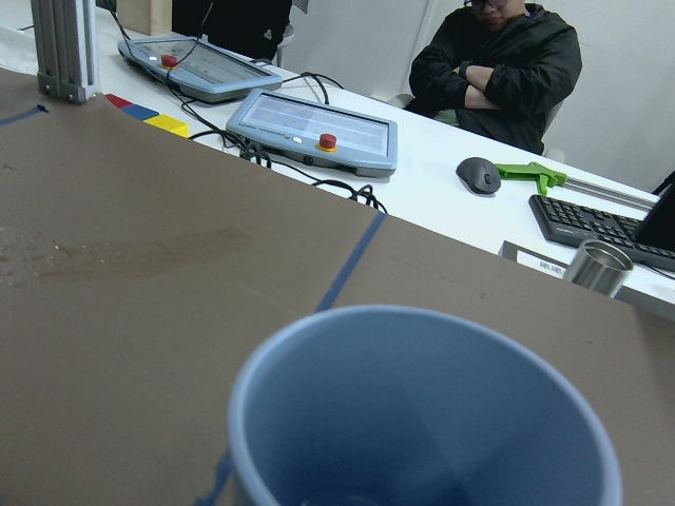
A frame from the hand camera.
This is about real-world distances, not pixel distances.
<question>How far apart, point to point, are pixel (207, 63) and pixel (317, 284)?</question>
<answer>77.5 cm</answer>
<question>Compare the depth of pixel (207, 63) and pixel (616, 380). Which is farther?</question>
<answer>pixel (207, 63)</answer>
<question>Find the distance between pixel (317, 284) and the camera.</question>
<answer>41.8 cm</answer>
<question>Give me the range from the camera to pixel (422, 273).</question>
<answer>46.5 cm</answer>
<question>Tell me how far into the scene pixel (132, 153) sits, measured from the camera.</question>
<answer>52.2 cm</answer>
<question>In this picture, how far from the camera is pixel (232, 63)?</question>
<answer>105.4 cm</answer>
